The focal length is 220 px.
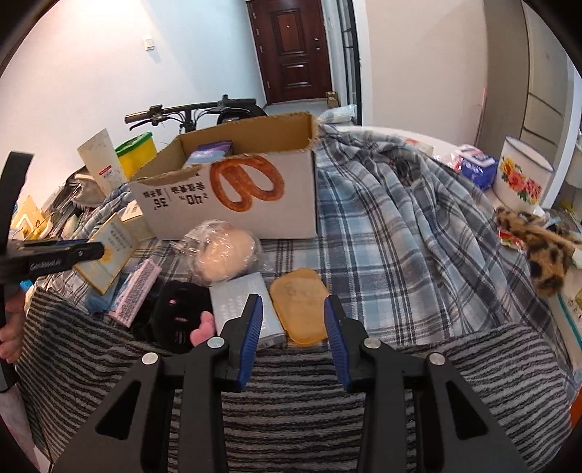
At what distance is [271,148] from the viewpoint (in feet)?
0.94

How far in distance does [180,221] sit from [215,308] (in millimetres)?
120

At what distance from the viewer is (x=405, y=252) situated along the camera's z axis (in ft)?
0.63

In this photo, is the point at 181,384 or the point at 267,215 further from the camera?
the point at 267,215

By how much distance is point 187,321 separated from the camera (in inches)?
5.71

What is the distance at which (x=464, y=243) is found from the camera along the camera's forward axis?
0.584ft

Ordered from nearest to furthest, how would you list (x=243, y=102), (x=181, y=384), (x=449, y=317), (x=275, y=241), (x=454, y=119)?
(x=181, y=384)
(x=449, y=317)
(x=275, y=241)
(x=243, y=102)
(x=454, y=119)

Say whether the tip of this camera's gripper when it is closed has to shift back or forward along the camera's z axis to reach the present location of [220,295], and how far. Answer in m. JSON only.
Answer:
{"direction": "forward", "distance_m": 0.047}

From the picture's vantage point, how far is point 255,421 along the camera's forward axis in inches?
4.02

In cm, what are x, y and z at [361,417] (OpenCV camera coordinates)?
(4.1, 9.9, 9.4)

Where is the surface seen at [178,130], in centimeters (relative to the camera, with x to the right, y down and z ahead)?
(-72.6, -73.9, 119.7)

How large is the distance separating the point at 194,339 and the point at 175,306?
0.03m

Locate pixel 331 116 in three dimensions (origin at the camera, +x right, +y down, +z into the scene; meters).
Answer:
(0.505, -1.515, 2.350)

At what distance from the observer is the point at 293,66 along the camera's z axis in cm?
294.1

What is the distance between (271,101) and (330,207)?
4.09 metres

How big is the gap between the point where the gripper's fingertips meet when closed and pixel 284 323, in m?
0.04

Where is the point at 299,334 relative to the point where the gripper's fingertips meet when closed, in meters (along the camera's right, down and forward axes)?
(0.006, 0.029, 0.022)

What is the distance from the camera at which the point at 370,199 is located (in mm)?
244

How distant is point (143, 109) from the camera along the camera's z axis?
2.781 feet

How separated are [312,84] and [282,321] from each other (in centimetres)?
415.3

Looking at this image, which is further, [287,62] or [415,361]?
[287,62]

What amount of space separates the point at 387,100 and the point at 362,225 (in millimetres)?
1394

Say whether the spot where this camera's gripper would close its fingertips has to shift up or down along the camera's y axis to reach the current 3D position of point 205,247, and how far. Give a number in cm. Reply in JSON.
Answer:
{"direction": "up", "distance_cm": 3.3}

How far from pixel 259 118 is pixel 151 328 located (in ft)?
0.89

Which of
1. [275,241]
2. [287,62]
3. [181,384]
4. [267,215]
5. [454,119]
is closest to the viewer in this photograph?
[181,384]

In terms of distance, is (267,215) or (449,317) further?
(267,215)

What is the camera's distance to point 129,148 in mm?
398
